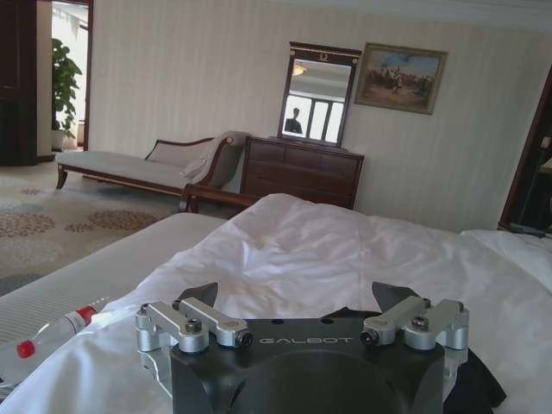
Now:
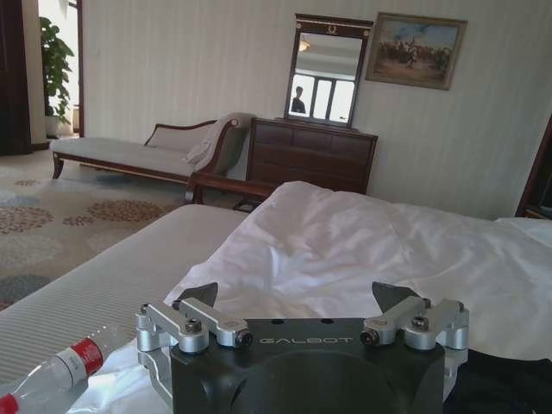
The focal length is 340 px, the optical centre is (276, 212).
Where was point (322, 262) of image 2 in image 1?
[285, 255]
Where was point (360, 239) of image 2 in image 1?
[325, 241]
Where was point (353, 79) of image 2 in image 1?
[344, 102]
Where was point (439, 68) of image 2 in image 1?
[422, 94]
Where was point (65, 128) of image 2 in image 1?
[70, 142]
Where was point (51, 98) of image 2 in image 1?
[58, 113]
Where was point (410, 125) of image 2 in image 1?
[396, 146]
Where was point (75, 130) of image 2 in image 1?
[79, 144]
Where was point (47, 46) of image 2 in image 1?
[57, 64]
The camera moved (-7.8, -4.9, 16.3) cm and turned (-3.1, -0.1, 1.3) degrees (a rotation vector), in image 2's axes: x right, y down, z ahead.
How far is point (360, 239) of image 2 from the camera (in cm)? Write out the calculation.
In image 1: (325, 241)
Lens distortion: small
Without the rotation = (325, 241) rotated by (3.1, 0.1, -1.3) degrees = (326, 221)
Parallax in x = 326 - 360 = -34 px
Pixels from centre = 326 - 276 = 50 px
Depth = (focal length · move right - pixels from centre · move ahead) / parallax = (340 · (-7.8) - 50 · 16.3) / (-34) = (-2652 - 815) / (-34) = -3467 / (-34) = 102.0 cm
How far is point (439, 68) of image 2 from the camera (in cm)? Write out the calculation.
In image 1: (422, 94)
Lens distortion: small
Without the rotation = (422, 94) rotated by (3.1, 0.1, -1.3) degrees = (423, 69)
Parallax in x = 423 - 439 = -16 px
Pixels from centre = 423 - 276 = 147 px
Depth = (focal length · move right - pixels from centre · move ahead) / parallax = (340 · (-7.8) - 147 · 16.3) / (-16) = (-2652 - 2396.1) / (-16) = -5048.1 / (-16) = 315.5 cm
